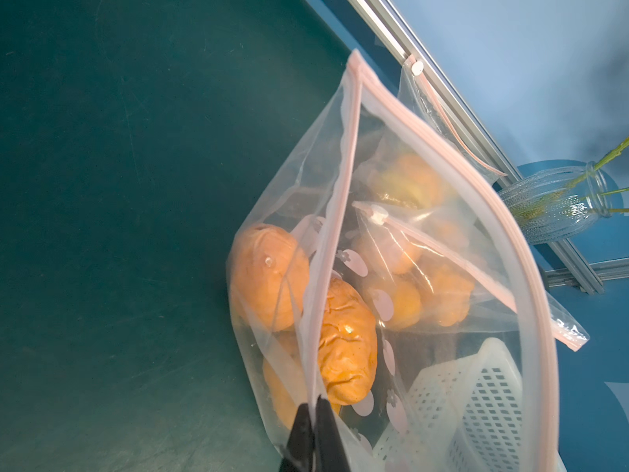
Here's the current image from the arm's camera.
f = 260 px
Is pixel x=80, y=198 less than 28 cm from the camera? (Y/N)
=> Y.
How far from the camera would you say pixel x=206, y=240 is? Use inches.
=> Pixel x=206, y=240 sits about 9.5 in away.
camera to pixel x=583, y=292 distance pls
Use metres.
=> Somewhere near 0.636 m.
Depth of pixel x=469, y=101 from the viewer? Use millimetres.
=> It's 454 mm away.
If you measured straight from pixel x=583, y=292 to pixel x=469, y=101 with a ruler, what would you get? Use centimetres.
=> I get 55.1 cm.
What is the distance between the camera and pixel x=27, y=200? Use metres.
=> It's 0.185 m away.
